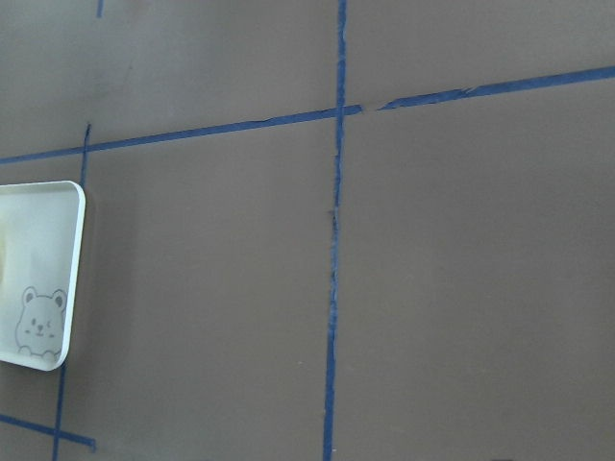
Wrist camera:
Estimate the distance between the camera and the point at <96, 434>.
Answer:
The depth of the point at <96, 434> is 57.2 centimeters.
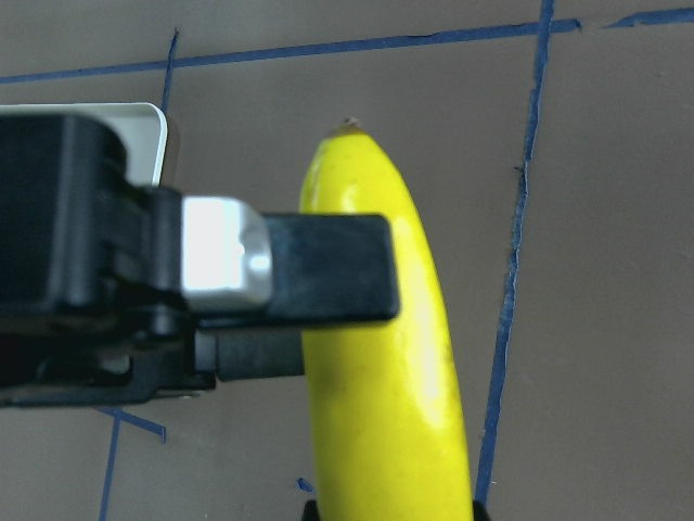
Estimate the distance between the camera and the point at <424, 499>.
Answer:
The depth of the point at <424, 499> is 11.8 centimeters.
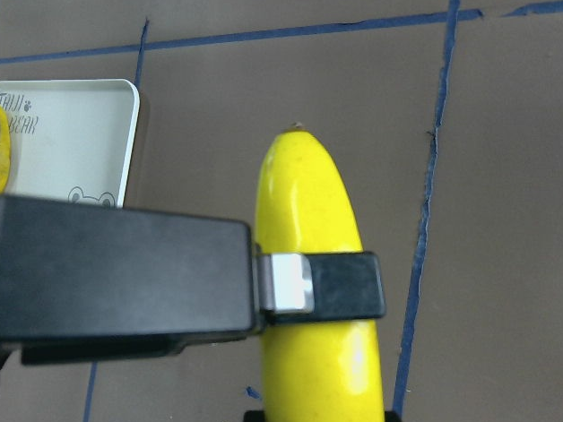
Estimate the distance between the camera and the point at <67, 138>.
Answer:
The depth of the point at <67, 138> is 62.5 centimeters.
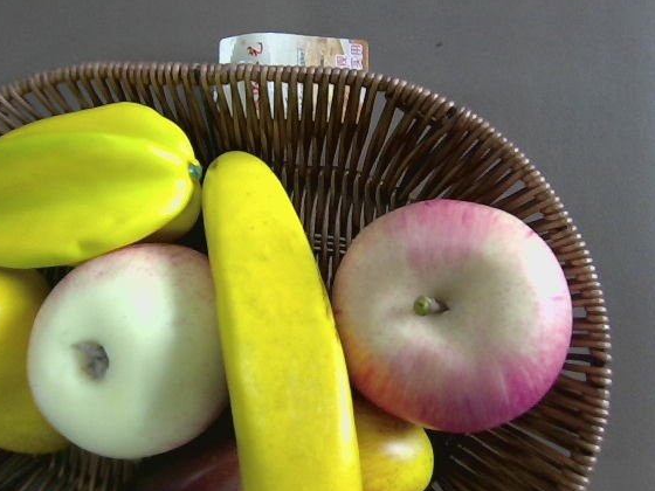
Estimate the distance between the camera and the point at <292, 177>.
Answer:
The depth of the point at <292, 177> is 25.1 centimeters.
